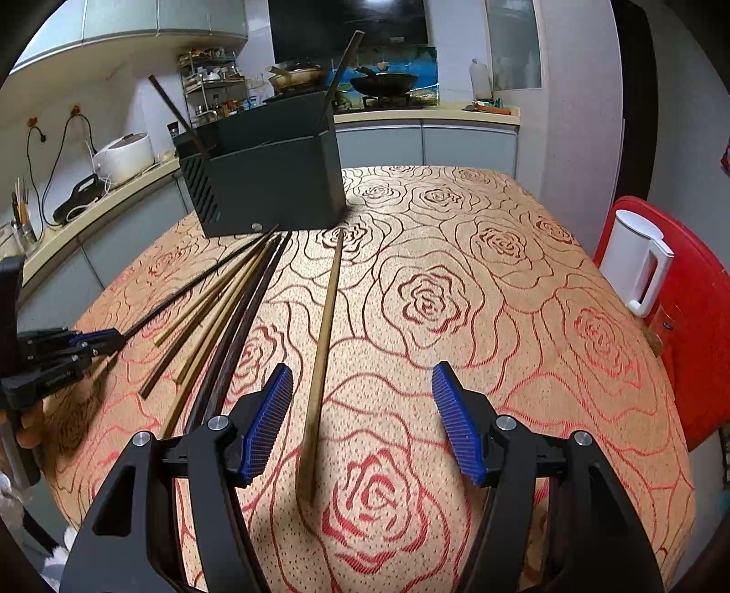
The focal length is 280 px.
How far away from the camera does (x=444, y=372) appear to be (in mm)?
110

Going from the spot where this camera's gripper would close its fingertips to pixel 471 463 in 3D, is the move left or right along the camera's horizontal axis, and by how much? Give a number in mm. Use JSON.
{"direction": "right", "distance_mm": 31}

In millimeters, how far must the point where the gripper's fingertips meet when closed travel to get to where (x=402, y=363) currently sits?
47

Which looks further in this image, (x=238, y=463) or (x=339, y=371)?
(x=339, y=371)

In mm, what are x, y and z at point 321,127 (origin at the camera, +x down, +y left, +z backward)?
(-201, 47, -281)

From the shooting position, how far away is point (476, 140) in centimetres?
90.0

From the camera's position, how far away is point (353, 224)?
33.2 cm

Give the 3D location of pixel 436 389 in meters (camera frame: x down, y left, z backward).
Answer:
(0.039, -0.032, -0.114)

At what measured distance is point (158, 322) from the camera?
0.225 meters

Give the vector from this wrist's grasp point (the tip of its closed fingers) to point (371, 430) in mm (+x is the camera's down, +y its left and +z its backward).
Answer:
(33, -4, -8)

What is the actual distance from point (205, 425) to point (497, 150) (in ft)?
3.904

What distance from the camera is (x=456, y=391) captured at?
9.5cm

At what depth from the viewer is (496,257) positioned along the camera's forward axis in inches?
9.79

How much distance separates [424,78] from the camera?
1.165m

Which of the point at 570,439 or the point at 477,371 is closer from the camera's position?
the point at 570,439

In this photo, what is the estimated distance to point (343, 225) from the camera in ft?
1.084

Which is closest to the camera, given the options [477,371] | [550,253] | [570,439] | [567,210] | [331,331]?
[570,439]

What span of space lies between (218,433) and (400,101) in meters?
1.441

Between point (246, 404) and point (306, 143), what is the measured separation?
0.264 metres

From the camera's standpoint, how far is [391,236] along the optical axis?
294 millimetres

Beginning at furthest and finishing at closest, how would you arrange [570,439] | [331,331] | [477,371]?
[331,331]
[477,371]
[570,439]

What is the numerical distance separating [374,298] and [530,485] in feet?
0.593

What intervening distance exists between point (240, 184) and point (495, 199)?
353mm

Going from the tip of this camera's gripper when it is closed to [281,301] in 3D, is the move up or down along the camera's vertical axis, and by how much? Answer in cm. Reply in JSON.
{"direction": "up", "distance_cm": 3.4}

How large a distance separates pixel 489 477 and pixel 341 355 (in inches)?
5.15

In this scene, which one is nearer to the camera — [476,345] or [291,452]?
[291,452]

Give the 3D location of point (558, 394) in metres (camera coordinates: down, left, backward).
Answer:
(0.058, -0.119, -0.133)
